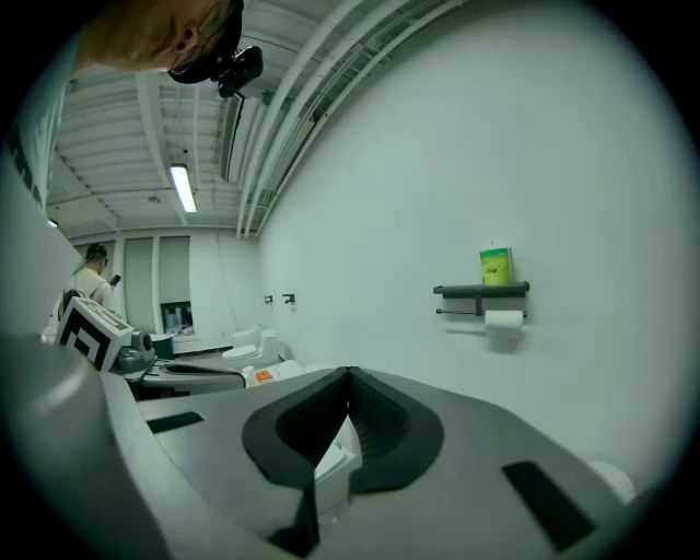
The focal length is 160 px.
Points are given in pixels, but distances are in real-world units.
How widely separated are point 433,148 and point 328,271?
978mm

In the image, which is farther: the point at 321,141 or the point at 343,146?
the point at 321,141

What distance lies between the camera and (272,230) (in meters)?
2.459

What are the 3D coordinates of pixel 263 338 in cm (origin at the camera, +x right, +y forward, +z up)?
(-110.7, 189.1, -72.9)

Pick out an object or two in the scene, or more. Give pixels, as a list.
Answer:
- roll [503,321]

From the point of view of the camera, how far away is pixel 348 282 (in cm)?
103.6

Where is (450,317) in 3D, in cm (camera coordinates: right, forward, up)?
(38.1, 56.7, -14.0)

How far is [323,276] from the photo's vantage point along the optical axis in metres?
1.281

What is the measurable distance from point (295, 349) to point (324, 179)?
1.885 meters

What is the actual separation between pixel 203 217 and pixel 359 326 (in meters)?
3.850

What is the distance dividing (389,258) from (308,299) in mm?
983

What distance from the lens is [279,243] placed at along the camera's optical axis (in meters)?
2.184

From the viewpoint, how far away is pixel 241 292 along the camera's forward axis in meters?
3.253

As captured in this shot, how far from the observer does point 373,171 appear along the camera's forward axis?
31.52 inches

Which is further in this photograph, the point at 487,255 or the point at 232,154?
the point at 232,154

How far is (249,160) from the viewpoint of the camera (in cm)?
142.9

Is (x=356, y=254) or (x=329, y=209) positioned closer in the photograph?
(x=356, y=254)

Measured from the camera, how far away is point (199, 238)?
2830 millimetres
